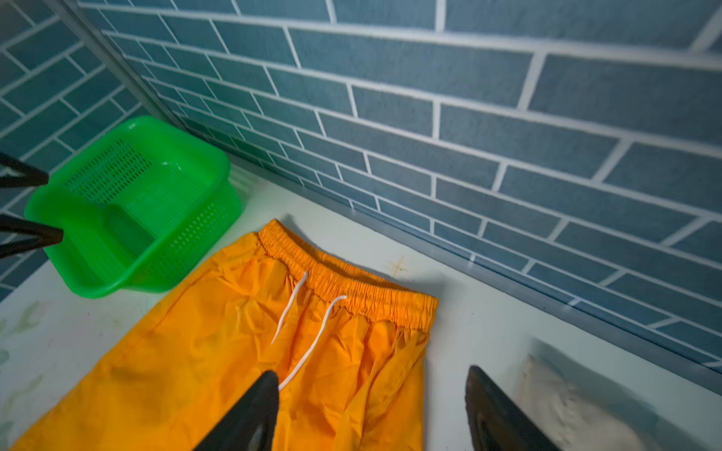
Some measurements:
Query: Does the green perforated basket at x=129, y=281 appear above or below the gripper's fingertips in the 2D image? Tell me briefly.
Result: In the 2D image, the green perforated basket at x=129, y=281 is above the gripper's fingertips.
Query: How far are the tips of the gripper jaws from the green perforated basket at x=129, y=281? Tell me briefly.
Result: 40.2cm, roughly.
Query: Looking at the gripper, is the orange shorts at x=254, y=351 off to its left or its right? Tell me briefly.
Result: Easy: left.
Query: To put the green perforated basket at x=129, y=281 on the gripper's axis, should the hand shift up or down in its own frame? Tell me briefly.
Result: You'd move down.
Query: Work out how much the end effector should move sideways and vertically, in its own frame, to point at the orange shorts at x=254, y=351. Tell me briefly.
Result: Move 14.6cm to the left and 19.6cm down.
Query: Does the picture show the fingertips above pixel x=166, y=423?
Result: Yes.
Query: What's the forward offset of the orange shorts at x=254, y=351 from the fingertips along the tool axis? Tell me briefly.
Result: 17.6cm.
